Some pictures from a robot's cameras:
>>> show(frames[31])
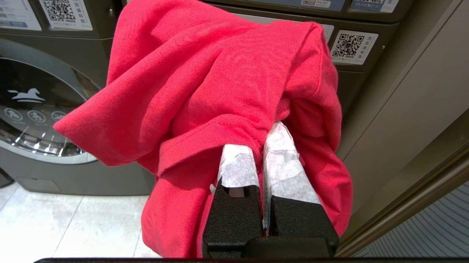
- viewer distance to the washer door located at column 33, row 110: 79.2 cm
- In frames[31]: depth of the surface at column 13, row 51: 63.4 cm
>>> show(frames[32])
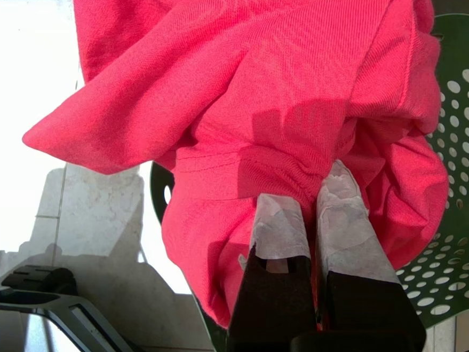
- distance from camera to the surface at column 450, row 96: 39.5 cm
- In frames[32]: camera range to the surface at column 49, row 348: 36.6 cm
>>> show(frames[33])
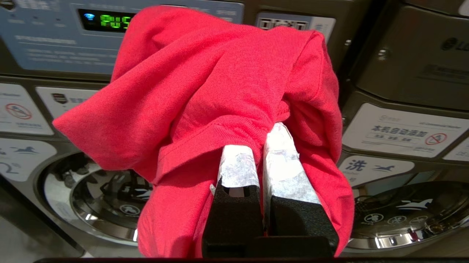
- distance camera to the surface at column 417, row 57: 31.8 cm
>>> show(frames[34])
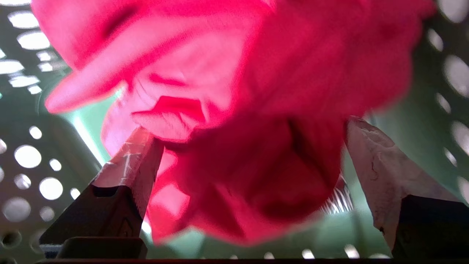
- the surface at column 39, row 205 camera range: 22.7 cm
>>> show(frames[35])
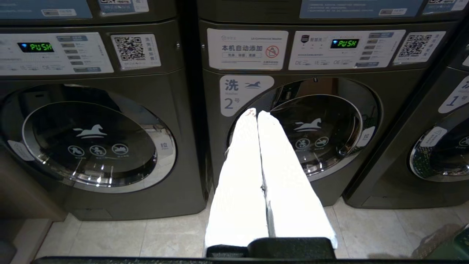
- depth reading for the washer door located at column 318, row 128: 84.1 cm
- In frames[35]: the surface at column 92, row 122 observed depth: 75.7 cm
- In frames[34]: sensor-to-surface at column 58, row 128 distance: 24.0 cm
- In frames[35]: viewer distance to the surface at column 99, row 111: 72.2 cm
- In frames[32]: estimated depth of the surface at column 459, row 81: 37.3 cm
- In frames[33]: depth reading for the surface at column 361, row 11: 30.8 cm
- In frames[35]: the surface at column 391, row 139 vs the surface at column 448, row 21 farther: the surface at column 391, row 139
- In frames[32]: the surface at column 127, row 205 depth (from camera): 61.7 cm
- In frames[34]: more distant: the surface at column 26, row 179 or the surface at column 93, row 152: the surface at column 93, row 152
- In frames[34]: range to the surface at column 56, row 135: 24.0 cm
